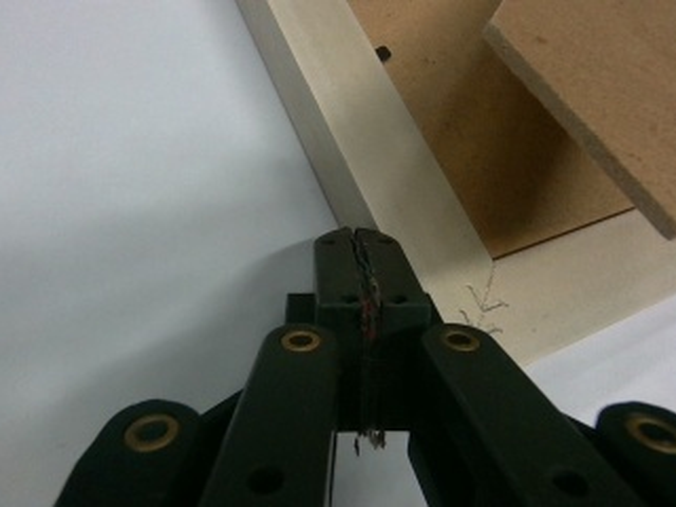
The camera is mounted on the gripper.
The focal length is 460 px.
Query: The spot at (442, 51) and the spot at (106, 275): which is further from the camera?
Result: The spot at (442, 51)
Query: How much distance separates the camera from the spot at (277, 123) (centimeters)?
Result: 15.6 cm
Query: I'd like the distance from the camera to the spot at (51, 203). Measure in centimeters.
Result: 12.8 cm
